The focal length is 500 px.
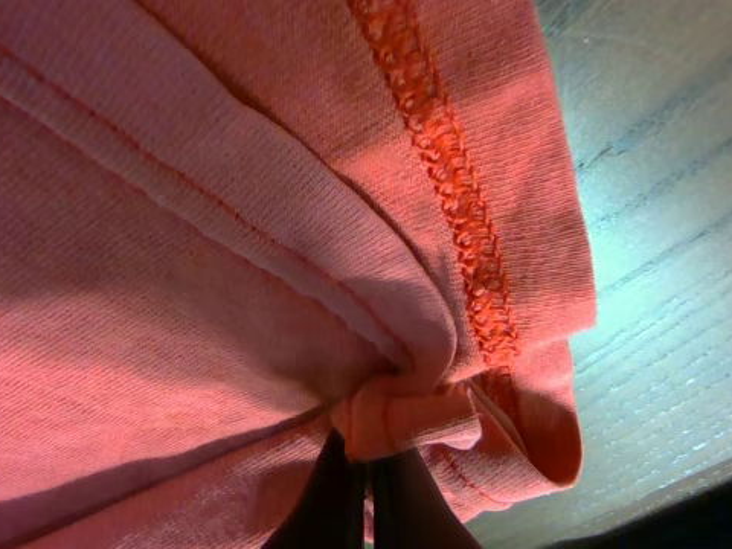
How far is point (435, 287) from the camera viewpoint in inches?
3.05

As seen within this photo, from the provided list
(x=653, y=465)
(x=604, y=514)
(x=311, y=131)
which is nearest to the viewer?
(x=311, y=131)

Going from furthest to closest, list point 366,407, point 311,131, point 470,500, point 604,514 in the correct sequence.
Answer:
point 604,514
point 470,500
point 366,407
point 311,131

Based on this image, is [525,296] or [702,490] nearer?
[525,296]

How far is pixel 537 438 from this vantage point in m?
0.105

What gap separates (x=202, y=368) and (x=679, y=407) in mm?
111

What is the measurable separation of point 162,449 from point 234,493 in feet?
0.063

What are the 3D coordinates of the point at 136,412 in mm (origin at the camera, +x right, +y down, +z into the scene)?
(-44, 26, 94)

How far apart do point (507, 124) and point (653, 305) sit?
5.2 cm

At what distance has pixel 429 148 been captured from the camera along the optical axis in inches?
2.52

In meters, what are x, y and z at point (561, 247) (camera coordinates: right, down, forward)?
(0.030, -0.004, 0.075)

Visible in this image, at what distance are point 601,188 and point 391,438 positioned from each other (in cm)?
5.1

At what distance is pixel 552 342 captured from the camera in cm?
8.9

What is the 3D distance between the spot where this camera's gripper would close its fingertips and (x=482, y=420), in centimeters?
2.4

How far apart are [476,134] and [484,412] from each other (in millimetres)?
57

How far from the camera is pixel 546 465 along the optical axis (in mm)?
107

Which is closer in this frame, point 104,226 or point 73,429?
point 104,226

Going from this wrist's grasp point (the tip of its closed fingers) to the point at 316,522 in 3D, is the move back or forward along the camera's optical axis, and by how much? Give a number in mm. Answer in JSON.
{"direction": "back", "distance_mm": 37}

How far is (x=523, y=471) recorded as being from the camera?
0.343 ft

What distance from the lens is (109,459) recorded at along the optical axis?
105 mm

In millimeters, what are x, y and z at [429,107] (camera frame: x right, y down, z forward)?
(8, -20, 60)

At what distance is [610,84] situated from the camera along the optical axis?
61 mm

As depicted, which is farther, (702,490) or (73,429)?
(702,490)

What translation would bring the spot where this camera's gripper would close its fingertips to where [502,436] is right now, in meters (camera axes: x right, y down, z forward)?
(0.028, -0.002, 0.005)

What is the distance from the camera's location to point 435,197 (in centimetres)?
6.9

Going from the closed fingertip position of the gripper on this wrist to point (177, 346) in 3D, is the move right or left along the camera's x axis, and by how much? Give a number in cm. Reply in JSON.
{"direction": "left", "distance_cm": 3.1}
